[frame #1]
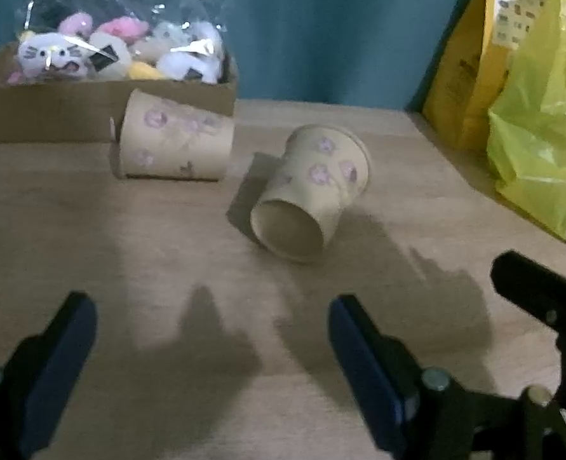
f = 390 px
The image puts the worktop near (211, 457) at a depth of 16.1 cm.
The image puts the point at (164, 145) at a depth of 27.0 cm.
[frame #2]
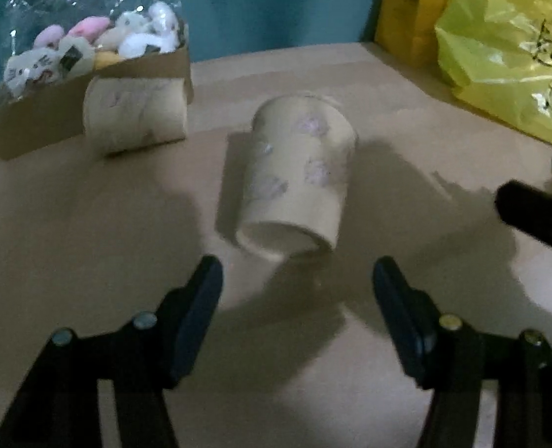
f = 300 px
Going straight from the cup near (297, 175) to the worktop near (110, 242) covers 13.9 cm.
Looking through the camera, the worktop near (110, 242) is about 18.8 cm away.
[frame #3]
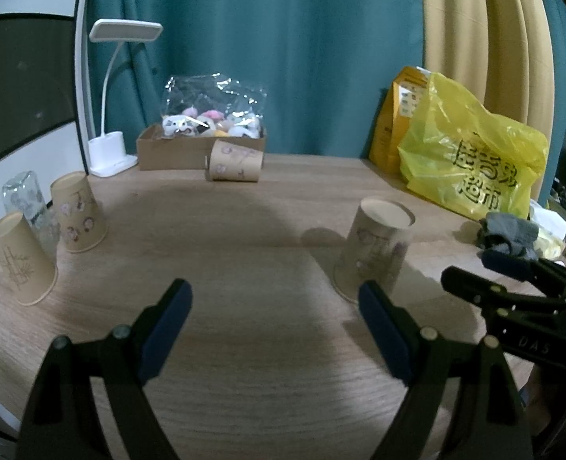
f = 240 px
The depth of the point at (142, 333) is 6.8 cm.
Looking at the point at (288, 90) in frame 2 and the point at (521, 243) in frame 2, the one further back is the point at (288, 90) in frame 2.
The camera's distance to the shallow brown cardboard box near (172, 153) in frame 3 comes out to 40.5 cm.
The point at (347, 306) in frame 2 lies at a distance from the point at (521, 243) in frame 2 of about 14.8 cm.
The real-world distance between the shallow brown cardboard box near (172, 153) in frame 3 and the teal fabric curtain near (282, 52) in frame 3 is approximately 32.4 cm.
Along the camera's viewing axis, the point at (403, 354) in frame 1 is 9.0 cm out.
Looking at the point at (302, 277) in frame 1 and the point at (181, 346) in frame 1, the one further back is the point at (302, 277) in frame 1.
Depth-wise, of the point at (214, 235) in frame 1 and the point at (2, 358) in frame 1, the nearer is the point at (2, 358) in frame 1.
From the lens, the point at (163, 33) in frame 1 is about 32.9 cm away.
